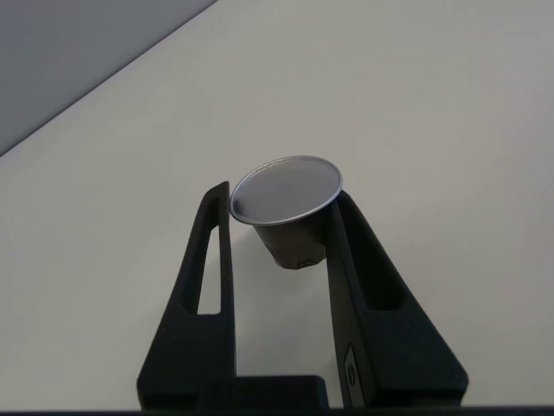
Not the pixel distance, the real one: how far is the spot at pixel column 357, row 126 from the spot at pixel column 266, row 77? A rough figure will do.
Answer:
2 inches
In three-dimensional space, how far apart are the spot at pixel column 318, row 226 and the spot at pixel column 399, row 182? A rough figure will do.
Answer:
4 inches
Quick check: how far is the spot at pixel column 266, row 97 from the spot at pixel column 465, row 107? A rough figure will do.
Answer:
4 inches
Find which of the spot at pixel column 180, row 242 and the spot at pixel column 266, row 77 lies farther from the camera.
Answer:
the spot at pixel column 266, row 77
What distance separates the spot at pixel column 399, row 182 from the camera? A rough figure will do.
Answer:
8 inches
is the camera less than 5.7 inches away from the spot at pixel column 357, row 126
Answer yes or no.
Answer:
no
